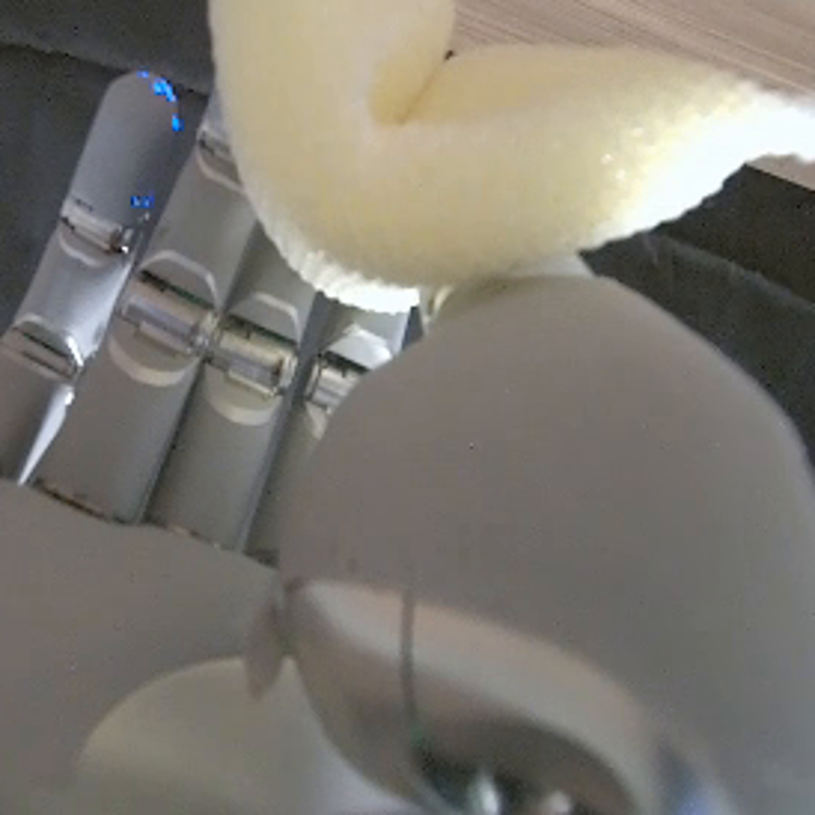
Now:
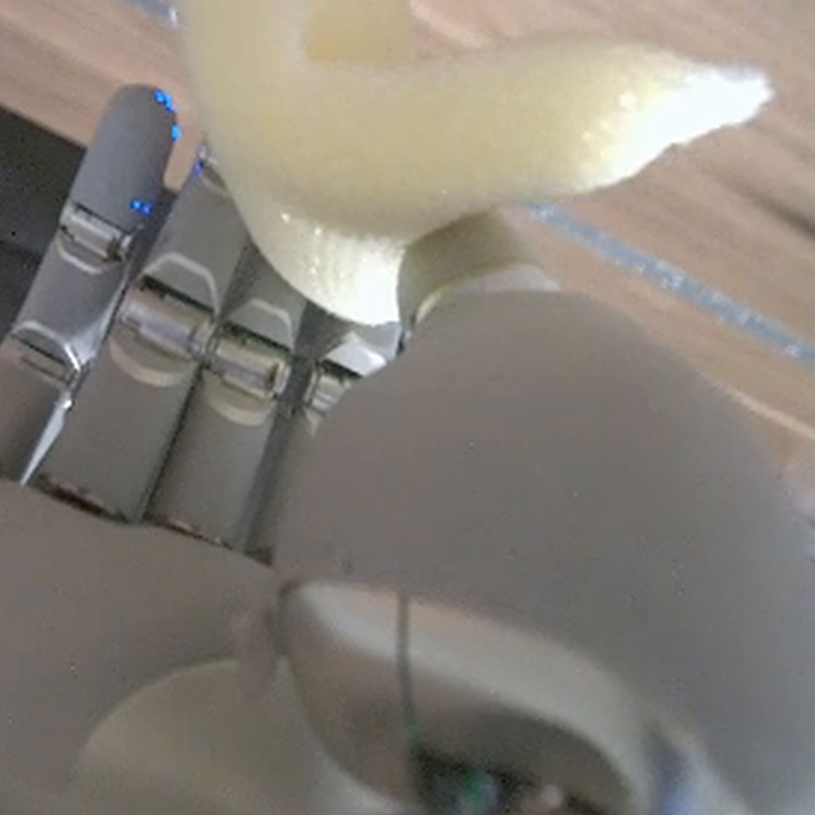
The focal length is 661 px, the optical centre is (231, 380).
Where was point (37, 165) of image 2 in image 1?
out of view
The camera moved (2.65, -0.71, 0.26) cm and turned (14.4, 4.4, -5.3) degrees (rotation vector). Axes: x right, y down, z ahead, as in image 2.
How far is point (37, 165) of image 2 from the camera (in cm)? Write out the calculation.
Same point in image 1: out of view, so can't triangulate
Estimated depth ~ 48.8 cm
